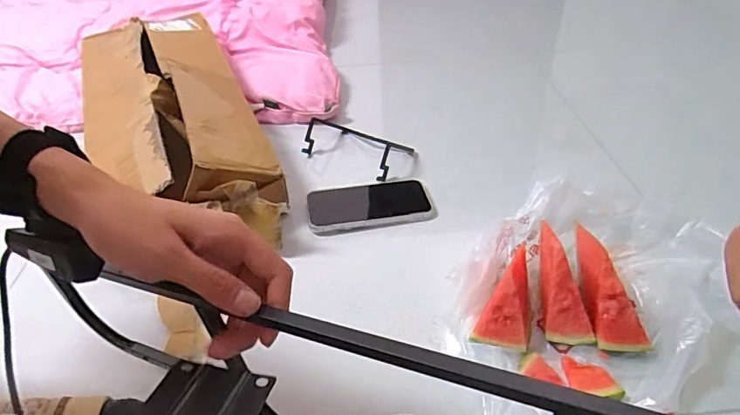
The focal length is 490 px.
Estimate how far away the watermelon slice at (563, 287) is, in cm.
46.9
